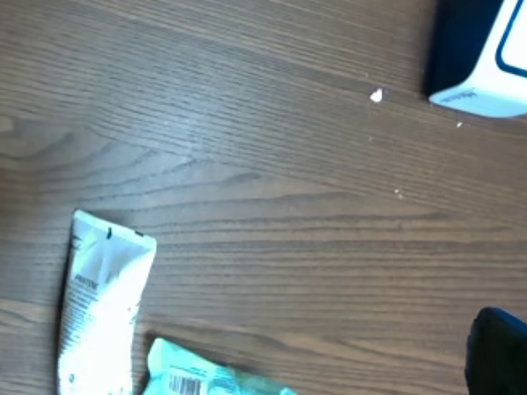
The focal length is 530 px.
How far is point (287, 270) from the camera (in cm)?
41.9
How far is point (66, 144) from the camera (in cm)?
36.9
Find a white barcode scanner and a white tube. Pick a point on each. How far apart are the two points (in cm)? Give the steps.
White barcode scanner: pixel (518, 16), depth ≈ 38.3 cm
White tube: pixel (113, 252), depth ≈ 33.6 cm
Offset in the image plane ≈ 33.4 cm
Depth offset = 38.3 − 33.6 = 4.7 cm
Distance = √(offset in the image plane² + depth offset²) = √(33.4² + 4.7²) = 33.7 cm
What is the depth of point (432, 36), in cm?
45.4
